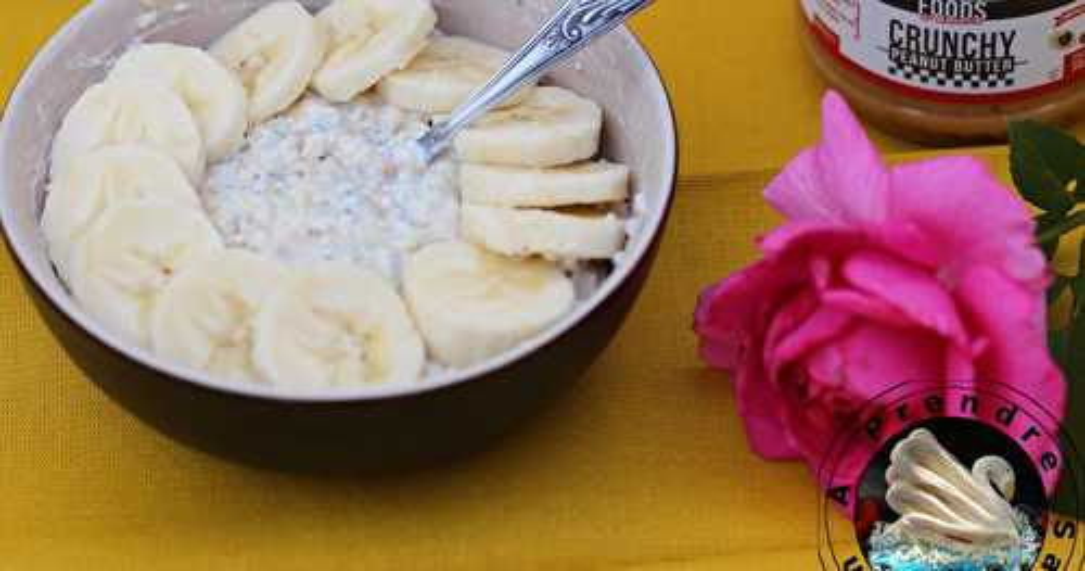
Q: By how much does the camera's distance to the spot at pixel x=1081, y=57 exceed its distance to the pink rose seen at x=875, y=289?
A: ~3.9 in
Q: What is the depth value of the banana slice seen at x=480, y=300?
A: ~25.3 in
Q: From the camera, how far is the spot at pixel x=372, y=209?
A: ~26.2 in
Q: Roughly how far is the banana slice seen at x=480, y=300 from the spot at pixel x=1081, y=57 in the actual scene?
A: ~6.3 in
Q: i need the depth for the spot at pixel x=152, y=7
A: ~27.7 in
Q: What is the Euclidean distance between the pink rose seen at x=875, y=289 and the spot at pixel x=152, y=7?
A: ~7.6 in
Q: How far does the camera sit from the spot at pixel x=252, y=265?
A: ~25.2 in
